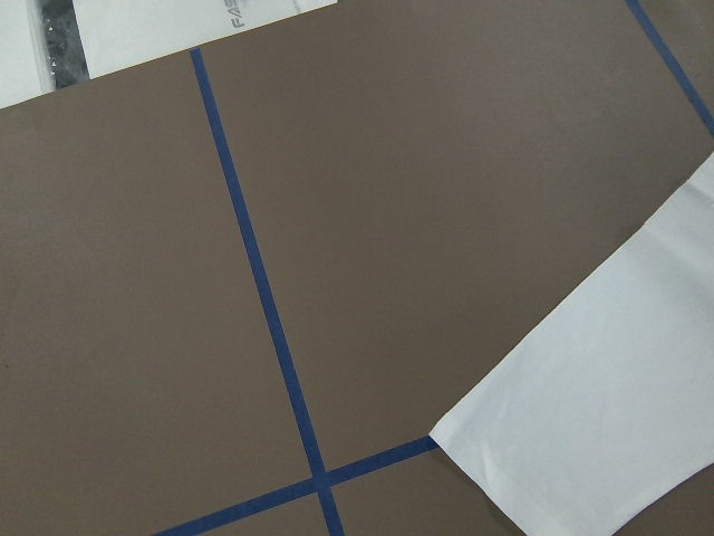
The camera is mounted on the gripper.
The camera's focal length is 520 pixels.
(1) At what distance from the camera does point column 585, row 433 appear (cm)?
Solution: 37.0cm
(2) i need the depth for point column 478, row 474
(Unit: cm)
Solution: 36.6cm
(3) Which of these two is further from the camera: point column 632, row 481, point column 645, row 42?
Solution: point column 645, row 42
(4) Give me the depth of point column 600, row 183. (Unit: cm)
Solution: 42.7cm
(5) What's the depth of point column 347, row 260 in this frame (cm)?
Solution: 41.7cm
